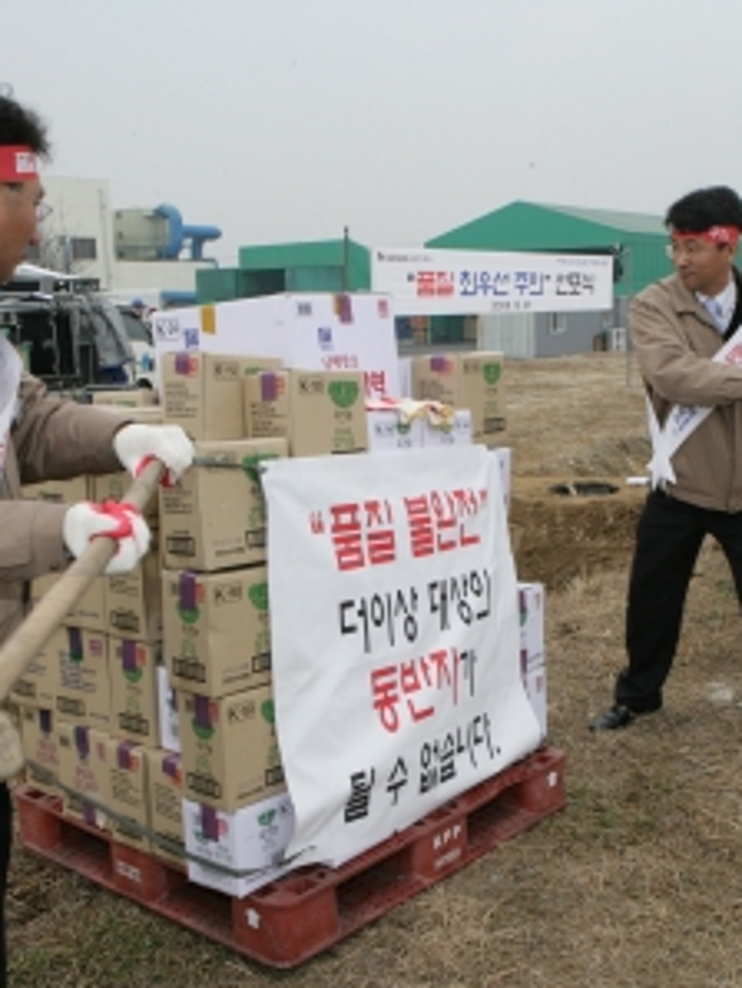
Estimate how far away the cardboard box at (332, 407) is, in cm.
302.5
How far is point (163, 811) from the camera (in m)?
2.926
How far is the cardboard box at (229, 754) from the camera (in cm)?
279.1
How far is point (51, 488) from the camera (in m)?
3.152
